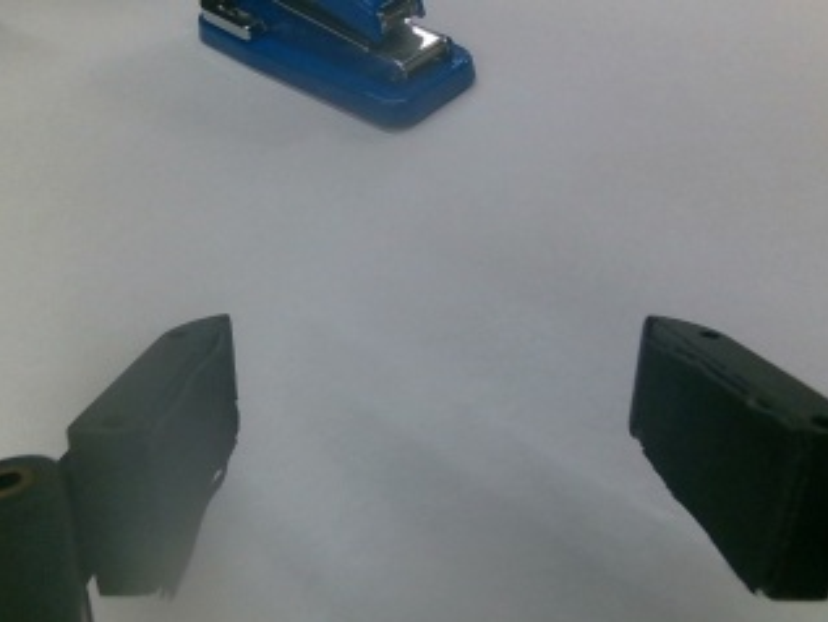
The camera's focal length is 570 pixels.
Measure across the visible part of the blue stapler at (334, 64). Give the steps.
Real size: about 9.4 cm
Opposite edges: (246, 64), (471, 64)
Size in the image = 471 - 246 = 225 px
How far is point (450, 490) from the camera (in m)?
0.13
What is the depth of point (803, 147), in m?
0.18
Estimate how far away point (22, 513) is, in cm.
5.6
